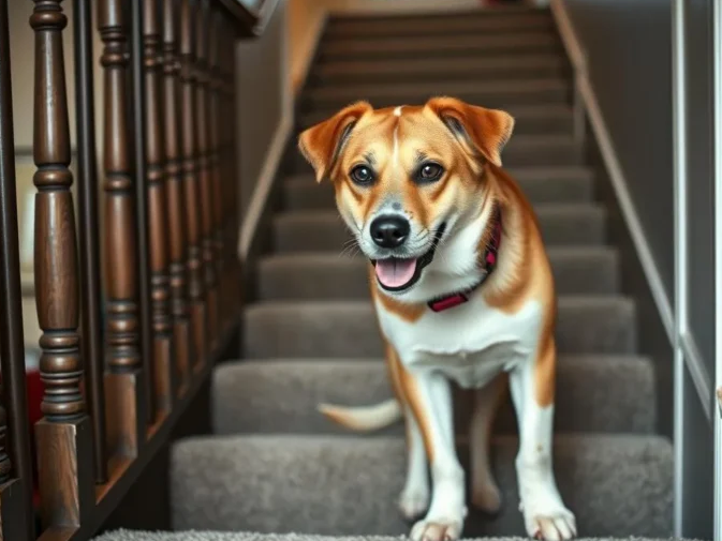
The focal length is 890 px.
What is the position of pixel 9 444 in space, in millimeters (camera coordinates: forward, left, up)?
(1153, 451, -223)

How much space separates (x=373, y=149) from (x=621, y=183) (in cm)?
122

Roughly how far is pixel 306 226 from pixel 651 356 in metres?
1.23

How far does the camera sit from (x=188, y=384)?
1825mm

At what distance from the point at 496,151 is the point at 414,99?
2353 mm

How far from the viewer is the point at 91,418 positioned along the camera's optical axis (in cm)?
136

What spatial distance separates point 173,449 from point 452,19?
11.2 feet

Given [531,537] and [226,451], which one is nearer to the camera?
[531,537]

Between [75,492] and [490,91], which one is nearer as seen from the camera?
[75,492]

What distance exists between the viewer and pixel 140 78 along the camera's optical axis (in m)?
1.57

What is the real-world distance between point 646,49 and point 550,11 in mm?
2544

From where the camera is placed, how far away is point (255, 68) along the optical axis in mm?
2753

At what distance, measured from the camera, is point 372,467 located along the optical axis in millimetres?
1695

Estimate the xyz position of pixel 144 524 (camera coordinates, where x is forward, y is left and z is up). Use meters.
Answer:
(1.58, 0.38, -0.45)

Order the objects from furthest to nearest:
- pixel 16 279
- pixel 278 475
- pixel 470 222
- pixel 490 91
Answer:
pixel 490 91 → pixel 278 475 → pixel 470 222 → pixel 16 279

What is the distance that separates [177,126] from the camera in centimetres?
176

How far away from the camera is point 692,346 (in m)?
1.61

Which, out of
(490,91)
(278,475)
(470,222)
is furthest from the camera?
(490,91)

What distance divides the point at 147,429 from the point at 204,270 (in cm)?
46

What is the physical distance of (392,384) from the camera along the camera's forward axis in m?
1.77

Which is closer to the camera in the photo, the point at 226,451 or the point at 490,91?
the point at 226,451

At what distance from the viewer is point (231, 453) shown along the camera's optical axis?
1.72 m

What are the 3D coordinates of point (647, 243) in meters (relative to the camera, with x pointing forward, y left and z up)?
(2.06, -0.66, 0.06)
